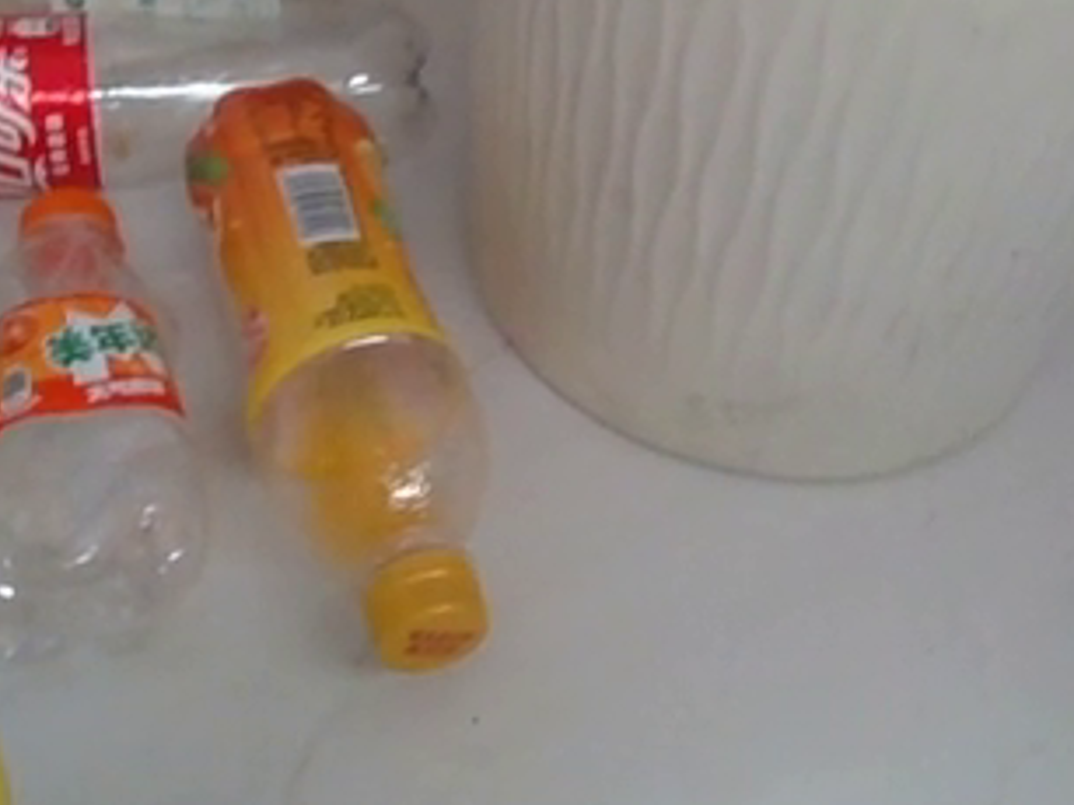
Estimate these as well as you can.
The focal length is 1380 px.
measured depth of the orange cap at column 68, row 204 (cm) = 43.2
camera depth of the red label at column 12, row 75 (cm) = 45.0
the bottle at column 362, row 414 - width (cm) = 5.9
camera range to the orange label at column 68, row 355 (cm) = 36.5
